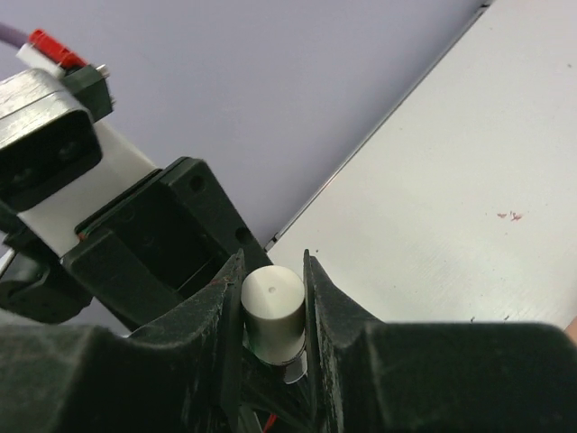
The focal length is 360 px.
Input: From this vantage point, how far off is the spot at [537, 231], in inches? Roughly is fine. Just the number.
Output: 15
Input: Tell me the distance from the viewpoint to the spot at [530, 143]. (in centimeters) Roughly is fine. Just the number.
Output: 43
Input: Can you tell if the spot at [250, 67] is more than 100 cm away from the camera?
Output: No.
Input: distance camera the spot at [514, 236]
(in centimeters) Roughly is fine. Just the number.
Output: 39
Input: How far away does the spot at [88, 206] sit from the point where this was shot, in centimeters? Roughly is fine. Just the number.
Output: 16
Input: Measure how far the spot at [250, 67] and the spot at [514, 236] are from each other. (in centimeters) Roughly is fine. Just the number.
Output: 45
